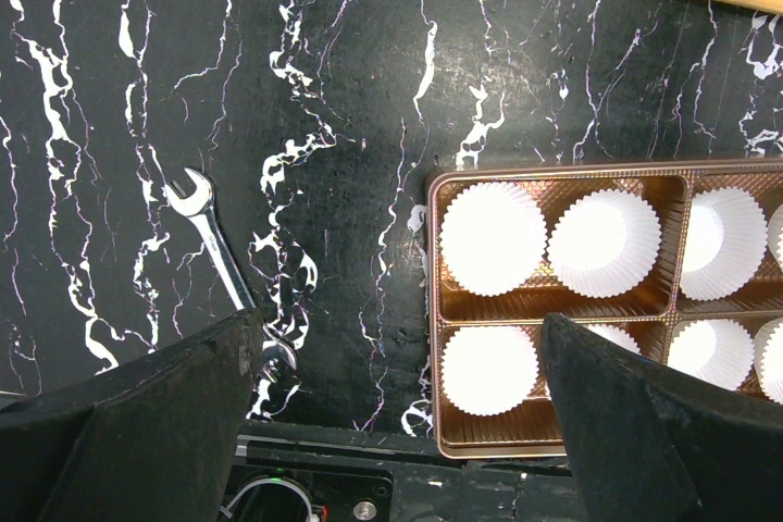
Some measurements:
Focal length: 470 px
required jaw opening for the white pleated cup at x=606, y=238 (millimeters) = 73
